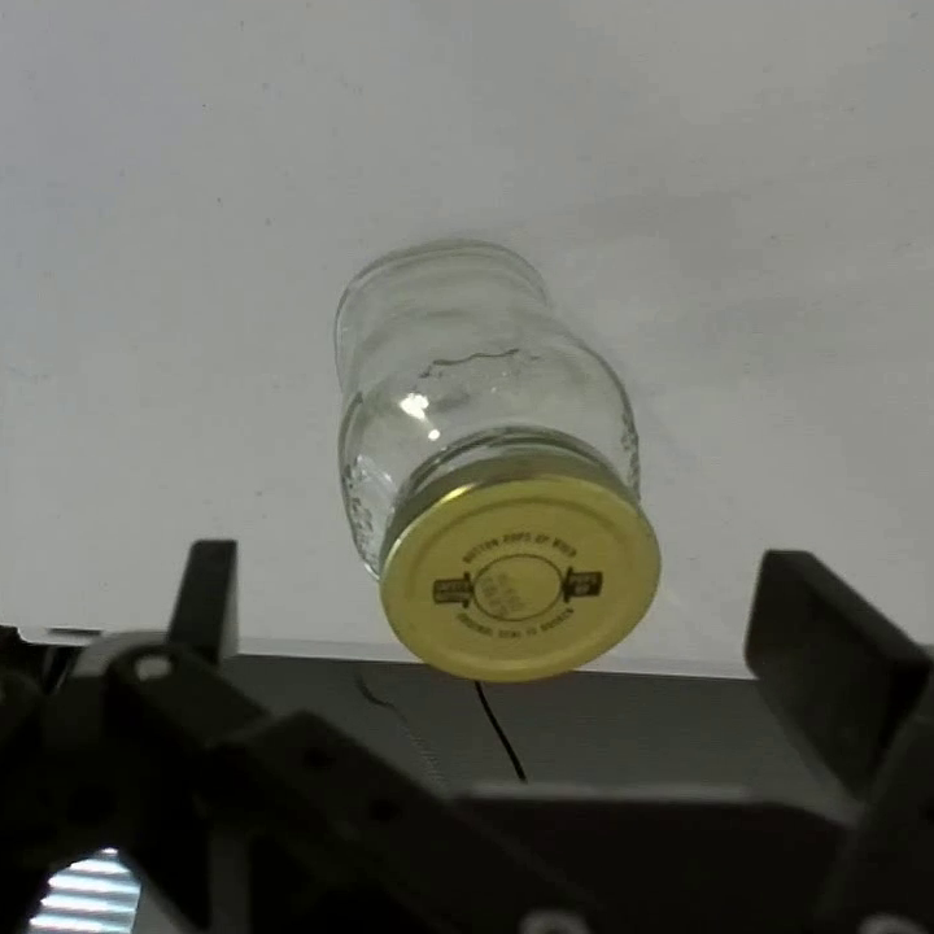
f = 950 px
Measured side to side, is the yellow lid larger than 3 cm?
Yep
What distance is the yellow lid from the camera at?
22.4 cm
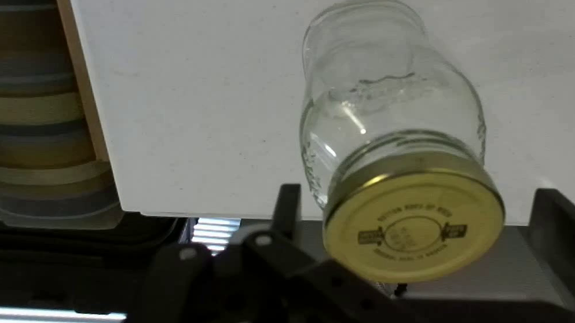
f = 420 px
What distance is the jar from the camera at?
14.2 cm
